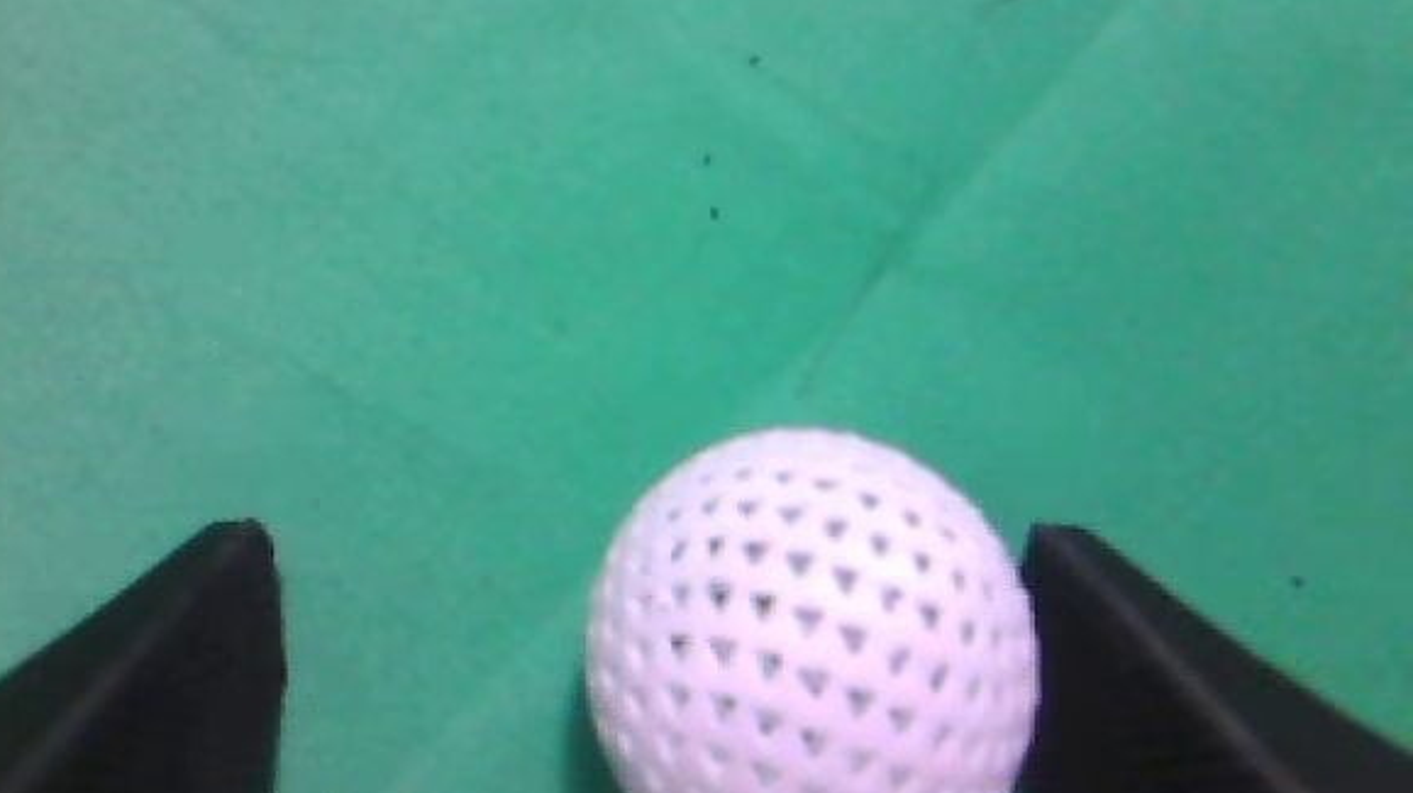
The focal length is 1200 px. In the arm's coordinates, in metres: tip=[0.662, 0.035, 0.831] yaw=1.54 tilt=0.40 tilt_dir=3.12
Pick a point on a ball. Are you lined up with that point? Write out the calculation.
Ball: at (813, 652)
Going straight down, the gripper lands at: (655, 617)
Error right in the picture: about 0.012 m
Error up in the picture: about 0.004 m
Picture right, in the arm's axes = (cos(yaw), sin(yaw)) = (cos(1.54), sin(1.54)) = (0.031, 1.000)
Picture up, in the arm's axes = (-sin(yaw), cos(yaw)) = (-1.000, 0.031)
Move = error right * picture right + error up * picture up = 0.012 * (0.031, 1.000) + 0.004 * (-1.000, 0.031) = (-0.004, 0.012) m
Target = tip + move = (0.662, 0.035) + (-0.004, 0.012) = (0.658, 0.047) m
Distance to move = sqrt((-0.004)^2 + 0.012^2) = 0.013 m
Lined up (within 0.02 m)? 0.013 < 0.02, so yes
